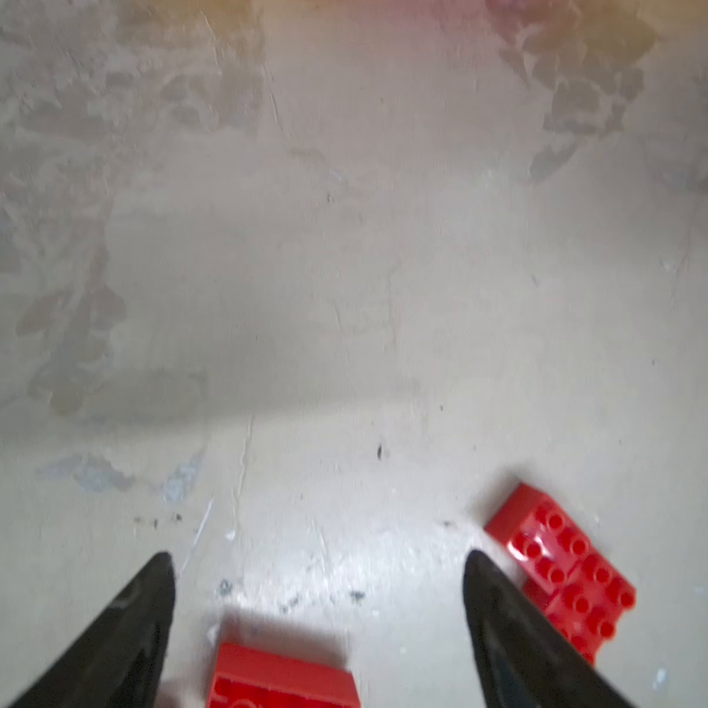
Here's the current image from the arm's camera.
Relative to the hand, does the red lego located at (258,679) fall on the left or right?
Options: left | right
left
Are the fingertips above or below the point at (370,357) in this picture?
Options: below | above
below
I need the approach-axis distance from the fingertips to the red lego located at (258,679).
2.7 cm.
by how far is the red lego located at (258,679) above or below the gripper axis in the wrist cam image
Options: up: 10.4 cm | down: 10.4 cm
down: 10.4 cm
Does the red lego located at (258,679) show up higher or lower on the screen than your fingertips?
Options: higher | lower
lower
